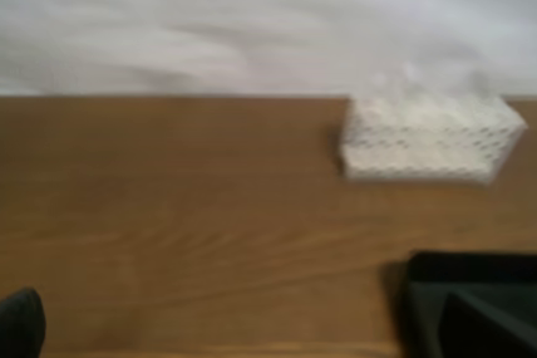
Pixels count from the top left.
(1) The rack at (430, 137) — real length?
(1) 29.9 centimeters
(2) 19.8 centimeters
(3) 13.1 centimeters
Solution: (2)
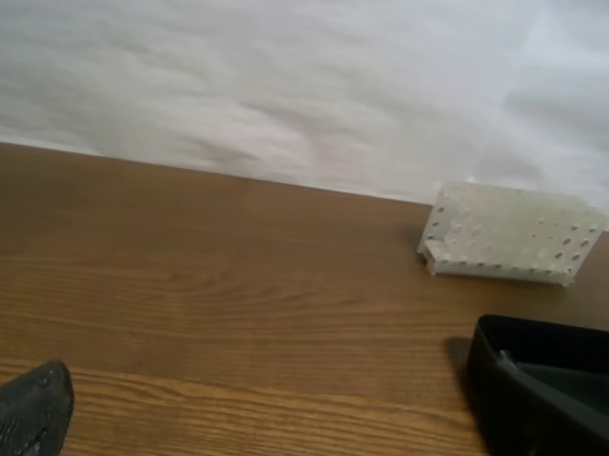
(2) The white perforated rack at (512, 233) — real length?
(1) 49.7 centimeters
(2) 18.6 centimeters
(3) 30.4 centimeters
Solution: (2)
